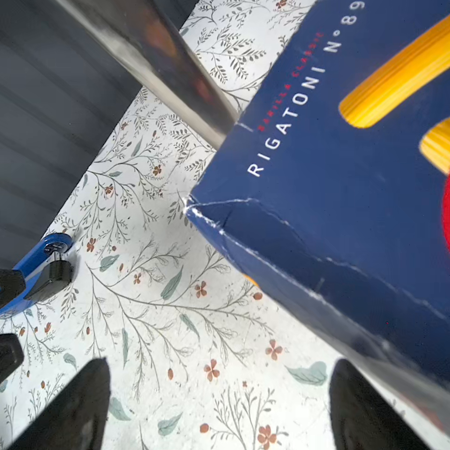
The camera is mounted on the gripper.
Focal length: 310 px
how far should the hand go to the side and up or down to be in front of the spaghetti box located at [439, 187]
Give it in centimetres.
6.2 centimetres right and 5.1 centimetres up.
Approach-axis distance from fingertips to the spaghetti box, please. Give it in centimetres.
1.6 centimetres.
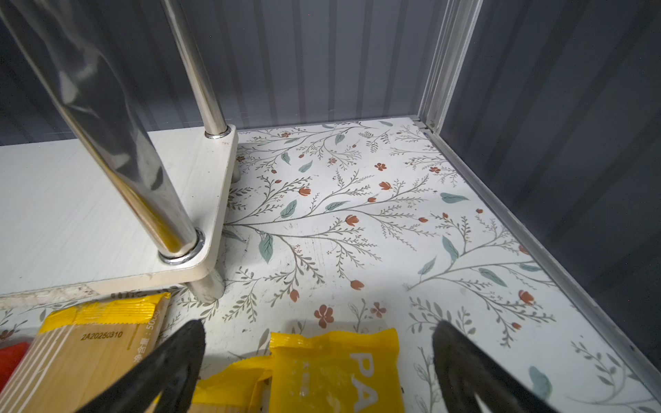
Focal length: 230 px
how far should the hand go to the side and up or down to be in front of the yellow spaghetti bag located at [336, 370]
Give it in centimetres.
1.3 centimetres right and 6.8 centimetres down.
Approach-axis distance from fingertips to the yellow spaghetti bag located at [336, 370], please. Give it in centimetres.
2.4 centimetres.
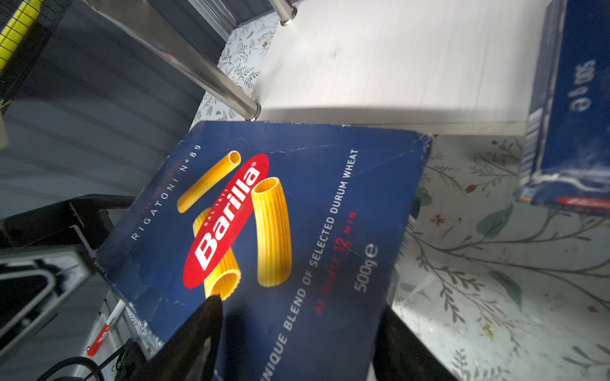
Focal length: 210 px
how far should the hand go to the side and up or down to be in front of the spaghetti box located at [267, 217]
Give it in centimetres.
1.2 centimetres left and 2.2 centimetres up.
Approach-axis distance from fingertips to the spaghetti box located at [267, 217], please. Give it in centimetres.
3.4 centimetres.
